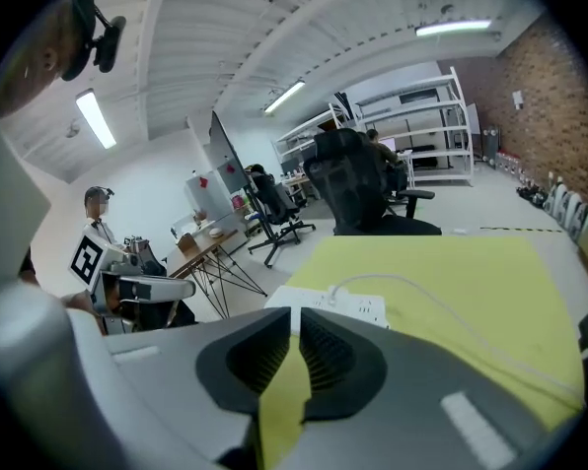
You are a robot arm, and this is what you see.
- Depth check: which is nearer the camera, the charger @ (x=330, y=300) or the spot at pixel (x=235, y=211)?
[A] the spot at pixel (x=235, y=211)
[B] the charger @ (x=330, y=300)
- [B]
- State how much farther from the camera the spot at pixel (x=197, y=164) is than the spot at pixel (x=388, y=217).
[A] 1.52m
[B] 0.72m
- [A]
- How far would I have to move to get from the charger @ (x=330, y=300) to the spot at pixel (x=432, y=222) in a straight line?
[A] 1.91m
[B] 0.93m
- [A]
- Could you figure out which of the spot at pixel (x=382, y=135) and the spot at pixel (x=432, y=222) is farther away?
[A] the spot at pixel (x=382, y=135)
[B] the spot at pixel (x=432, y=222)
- [A]
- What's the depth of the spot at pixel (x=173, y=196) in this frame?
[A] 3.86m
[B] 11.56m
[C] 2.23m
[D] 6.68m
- [C]
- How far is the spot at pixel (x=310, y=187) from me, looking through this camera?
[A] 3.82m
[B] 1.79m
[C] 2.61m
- [A]
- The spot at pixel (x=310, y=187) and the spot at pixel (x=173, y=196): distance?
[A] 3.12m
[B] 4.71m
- [A]
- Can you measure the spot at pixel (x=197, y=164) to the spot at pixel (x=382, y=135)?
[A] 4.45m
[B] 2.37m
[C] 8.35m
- [A]
